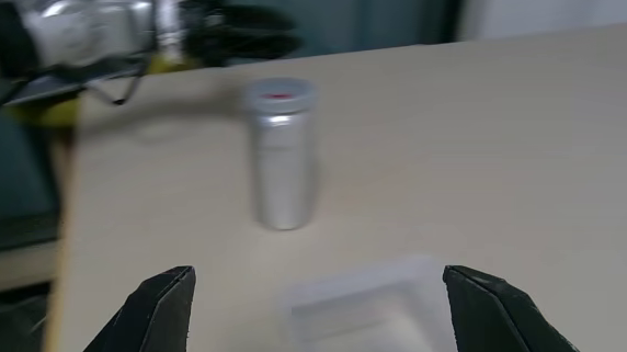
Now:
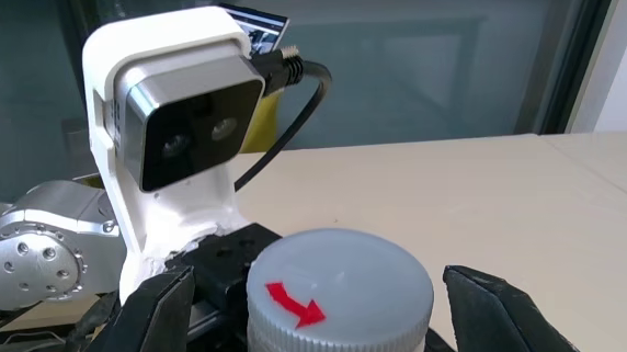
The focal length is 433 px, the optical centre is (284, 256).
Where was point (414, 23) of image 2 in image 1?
out of view
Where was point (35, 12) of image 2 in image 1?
out of view
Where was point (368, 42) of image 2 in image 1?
out of view
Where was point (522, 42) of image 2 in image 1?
out of view
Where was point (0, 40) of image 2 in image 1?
out of view
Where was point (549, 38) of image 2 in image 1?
out of view
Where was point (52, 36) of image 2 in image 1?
out of view
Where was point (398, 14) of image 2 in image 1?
out of view
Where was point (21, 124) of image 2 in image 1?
out of view
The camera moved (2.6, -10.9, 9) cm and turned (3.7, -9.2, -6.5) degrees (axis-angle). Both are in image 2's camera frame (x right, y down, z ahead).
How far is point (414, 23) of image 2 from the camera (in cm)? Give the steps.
Match in image 1: out of view, so can't triangulate
Depth by eye ~ 116.3 cm
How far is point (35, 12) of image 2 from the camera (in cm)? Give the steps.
Match in image 1: out of view, so can't triangulate
Depth by eye ~ 104.2 cm
